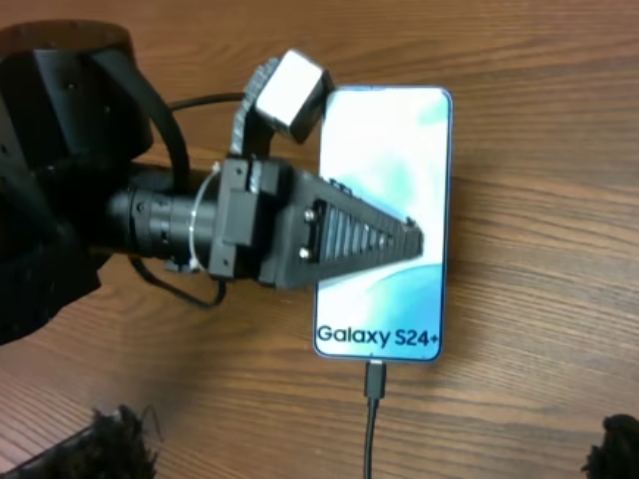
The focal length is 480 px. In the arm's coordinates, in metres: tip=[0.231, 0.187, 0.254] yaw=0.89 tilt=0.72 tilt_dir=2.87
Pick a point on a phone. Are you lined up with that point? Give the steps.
Phone: pixel (388, 122)
Spot straight below the gripper: (507, 388)
Gap right in the picture ≈ -0.052 m
Gap up in the picture ≈ 0.158 m
Picture right, in the arm's axes = (cos(yaw), sin(yaw)) = (cos(0.89), sin(0.89)) = (0.629, 0.777)
Picture up, in the arm's axes = (-sin(yaw), cos(yaw)) = (-0.777, 0.629)
Move = gap right × picture right + gap up × picture up = -0.052 × (0.629, 0.777) + 0.158 × (-0.777, 0.629) = (-0.155, 0.059) m
Goal = tip + move = (0.231, 0.187) + (-0.155, 0.059) = (0.076, 0.246) m
Distance to move = √((-0.155)² + 0.059²) = 0.166 m
Lined up (within 0.02 m)? 0.166 ≥ 0.02, so no
